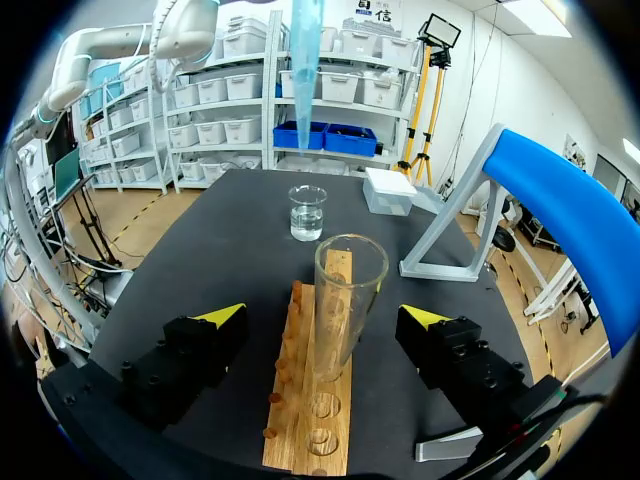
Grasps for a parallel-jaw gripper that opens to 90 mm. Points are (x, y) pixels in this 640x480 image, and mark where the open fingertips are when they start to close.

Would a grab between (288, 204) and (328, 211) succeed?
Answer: Yes

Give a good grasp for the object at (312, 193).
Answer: [[282, 208], [331, 210]]

